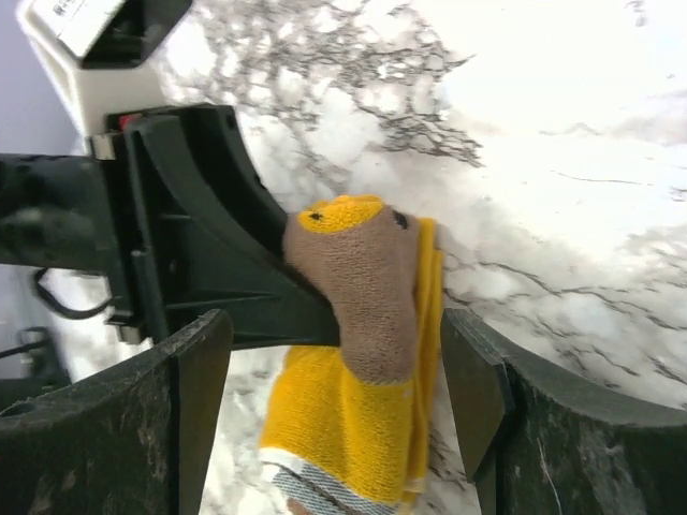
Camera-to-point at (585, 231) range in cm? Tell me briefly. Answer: I'd say 17.9 cm.
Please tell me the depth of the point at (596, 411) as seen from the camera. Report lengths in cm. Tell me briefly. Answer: It's 6.6 cm away.
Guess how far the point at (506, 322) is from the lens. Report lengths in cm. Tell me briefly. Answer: I'd estimate 19.4 cm.
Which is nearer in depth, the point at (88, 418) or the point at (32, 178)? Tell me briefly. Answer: the point at (88, 418)
